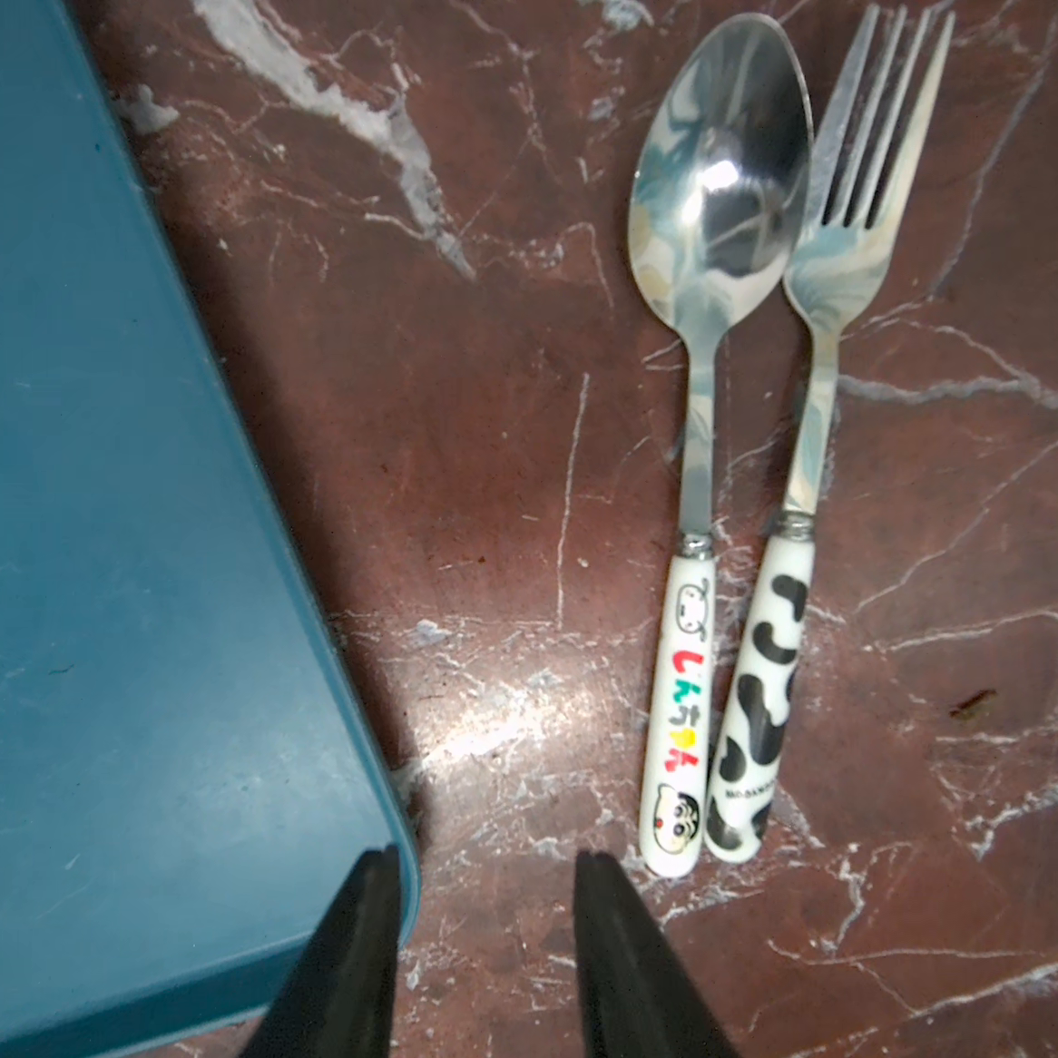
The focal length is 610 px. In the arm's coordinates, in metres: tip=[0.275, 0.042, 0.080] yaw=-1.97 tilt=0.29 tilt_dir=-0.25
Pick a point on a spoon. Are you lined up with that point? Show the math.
Spoon: pixel (718, 187)
Spot straight below the gripper: (499, 690)
Error right in the image ≈ 0.043 m
Error up in the image ≈ 0.109 m
Image right, in the arm's axes = (cos(yaw), sin(yaw)) = (cos(-1.97), sin(-1.97)) = (-0.389, -0.921)
Image up, in the arm's axes = (-sin(yaw), cos(yaw)) = (0.921, -0.389)
Move = error right × image right + error up × image up = 0.043 × (-0.389, -0.921) + 0.109 × (0.921, -0.389) = (0.084, -0.082) m
New position = tip + move = (0.275, 0.042) + (0.084, -0.082) = (0.359, -0.040) m
Distance to move = √(0.084² + (-0.082)²) = 0.117 m
Lined up (within 0.02 m)? 0.117 ≥ 0.02, so no
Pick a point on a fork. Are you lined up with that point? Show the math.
Fork: pixel (857, 201)
Spot straight below the gripper: (499, 690)
Error right in the image ≈ 0.078 m
Error up in the image ≈ 0.112 m
Image right, in the arm's axes = (cos(yaw), sin(yaw)) = (cos(-1.97), sin(-1.97)) = (-0.389, -0.921)
Image up, in the arm's axes = (-sin(yaw), cos(yaw)) = (0.921, -0.389)
Move = error right × image right + error up × image up = 0.078 × (-0.389, -0.921) + 0.112 × (0.921, -0.389) = (0.073, -0.115) m
New position = tip + move = (0.275, 0.042) + (0.073, -0.115) = (0.348, -0.073) m
Distance to move = √(0.073² + (-0.115)²) = 0.136 m
Lined up (within 0.02 m)? 0.136 ≥ 0.02, so no
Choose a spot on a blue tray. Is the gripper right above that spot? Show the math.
Blue tray: pixel (10, 799)
Spot straight below the gripper: (499, 690)
Error right in the image ≈ -0.136 m
Error up in the image ≈ -0.032 m
Image right, in the arm's axes = (cos(yaw), sin(yaw)) = (cos(-1.97), sin(-1.97)) = (-0.389, -0.921)
Image up, in the arm's axes = (-sin(yaw), cos(yaw)) = (0.921, -0.389)
Move = error right × image right + error up × image up = -0.136 × (-0.389, -0.921) + (-0.032) × (0.921, -0.389) = (0.023, 0.138) m
New position = tip + move = (0.275, 0.042) + (0.023, 0.138) = (0.298, 0.180) m
Distance to move = √(0.023² + 0.138²) = 0.140 m
Lined up (within 0.02 m)? 0.140 ≥ 0.02, so no
